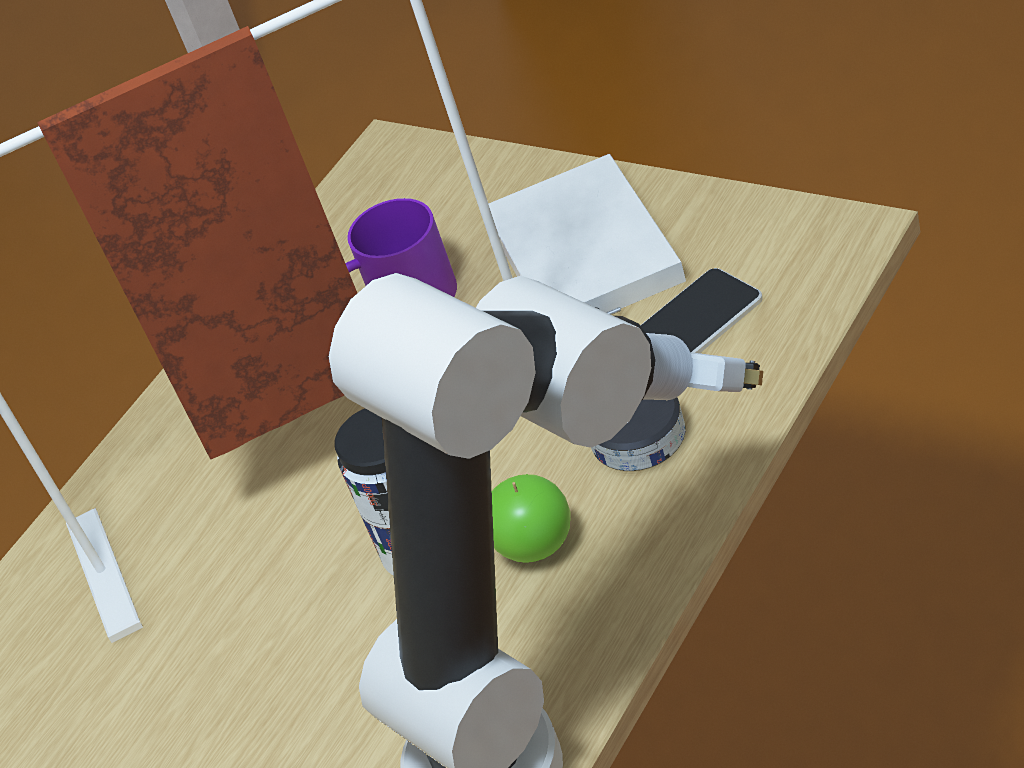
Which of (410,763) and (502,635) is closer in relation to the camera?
(410,763)

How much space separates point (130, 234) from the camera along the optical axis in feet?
5.145

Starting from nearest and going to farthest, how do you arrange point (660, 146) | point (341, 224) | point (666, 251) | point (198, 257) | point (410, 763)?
point (410, 763) → point (198, 257) → point (666, 251) → point (341, 224) → point (660, 146)

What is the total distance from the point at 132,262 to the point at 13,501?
1.629 meters

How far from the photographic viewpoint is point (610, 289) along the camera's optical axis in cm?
184.6

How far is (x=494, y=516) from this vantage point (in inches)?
64.30

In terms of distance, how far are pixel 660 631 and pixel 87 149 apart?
1.926ft

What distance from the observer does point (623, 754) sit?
2.499 meters

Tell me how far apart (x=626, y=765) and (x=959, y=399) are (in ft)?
2.397

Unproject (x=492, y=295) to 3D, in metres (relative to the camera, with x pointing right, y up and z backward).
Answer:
(-0.014, 0.063, -1.401)

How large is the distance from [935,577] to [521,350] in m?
1.428

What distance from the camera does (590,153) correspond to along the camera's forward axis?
11.091ft

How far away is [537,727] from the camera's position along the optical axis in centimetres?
150.3

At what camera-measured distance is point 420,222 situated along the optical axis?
193.0cm

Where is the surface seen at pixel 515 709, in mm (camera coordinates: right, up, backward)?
(3, -236, -1431)

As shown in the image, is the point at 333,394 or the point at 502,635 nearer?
the point at 502,635

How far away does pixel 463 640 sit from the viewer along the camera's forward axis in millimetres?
1385

